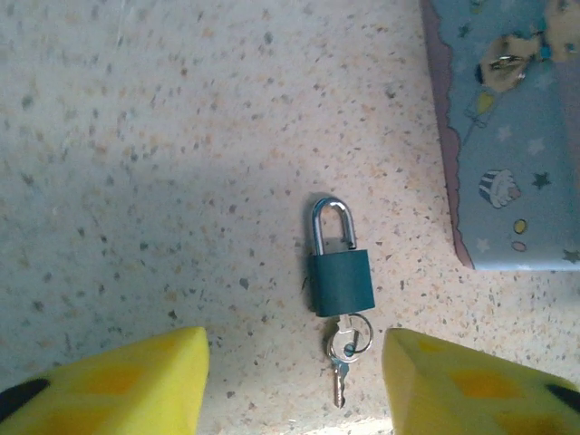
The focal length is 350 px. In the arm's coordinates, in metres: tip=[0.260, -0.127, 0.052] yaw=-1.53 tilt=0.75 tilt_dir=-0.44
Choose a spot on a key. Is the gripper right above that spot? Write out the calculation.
Key: pixel (343, 333)
Spot straight below the gripper: (250, 326)
Error right in the picture: about 0.039 m
Error up in the picture: about -0.005 m
Picture right, in the arm's axes = (cos(yaw), sin(yaw)) = (cos(-1.53), sin(-1.53)) = (0.041, -0.999)
Picture up, in the arm's axes = (-sin(yaw), cos(yaw)) = (0.999, 0.041)
Move = error right * picture right + error up * picture up = 0.039 * (0.041, -0.999) + (-0.005) * (0.999, 0.041) = (-0.003, -0.039) m
Goal = tip + move = (0.260, -0.127) + (-0.003, -0.039) = (0.257, -0.166) m
Distance to move = sqrt((-0.003)^2 + (-0.039)^2) = 0.039 m
Lined up (within 0.02 m)? 0.039 >= 0.02, so no
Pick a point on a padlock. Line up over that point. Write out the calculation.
Padlock: pixel (341, 280)
Spot straight below the gripper: (250, 326)
Error right in the picture: about 0.033 m
Error up in the picture: about 0.018 m
Picture right, in the arm's axes = (cos(yaw), sin(yaw)) = (cos(-1.53), sin(-1.53)) = (0.041, -0.999)
Picture up, in the arm's axes = (-sin(yaw), cos(yaw)) = (0.999, 0.041)
Move = error right * picture right + error up * picture up = 0.033 * (0.041, -0.999) + 0.018 * (0.999, 0.041) = (0.019, -0.032) m
Goal = tip + move = (0.260, -0.127) + (0.019, -0.032) = (0.279, -0.159) m
Distance to move = sqrt(0.019^2 + (-0.032)^2) = 0.037 m
Already lined up (within 0.02 m)? 0.037 >= 0.02, so no
